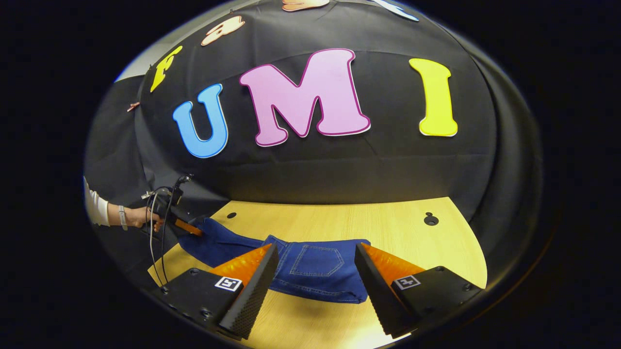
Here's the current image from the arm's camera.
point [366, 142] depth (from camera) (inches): 16.5
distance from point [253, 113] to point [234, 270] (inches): 19.5
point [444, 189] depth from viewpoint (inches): 16.4
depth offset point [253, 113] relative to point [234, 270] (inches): 14.1
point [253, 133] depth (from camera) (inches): 19.0
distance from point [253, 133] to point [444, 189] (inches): 28.6
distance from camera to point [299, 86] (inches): 14.5
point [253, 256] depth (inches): 4.4
